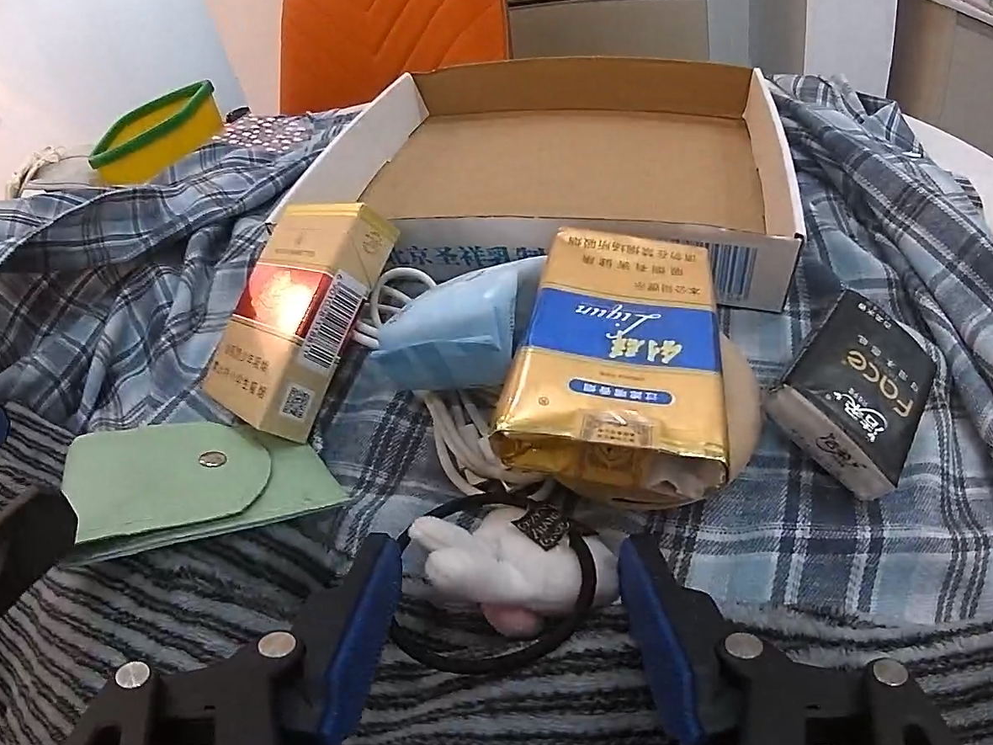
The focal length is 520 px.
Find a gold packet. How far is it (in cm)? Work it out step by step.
Pixel: (610, 403)
Edge pixels: (516, 352), (722, 383)
Size in the image = sqrt((722 - 516)^2 + (383 - 352)^2) = 208 px
Actual size: about 5.3 cm
Distance from the camera = focal length * actual size / size in the image = 520 * 5.3 / 208 = 13.2 cm
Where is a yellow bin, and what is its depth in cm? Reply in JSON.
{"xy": [171, 126], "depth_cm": 33.7}
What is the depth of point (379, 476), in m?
0.17
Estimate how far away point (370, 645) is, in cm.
9.0
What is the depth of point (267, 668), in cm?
6.7
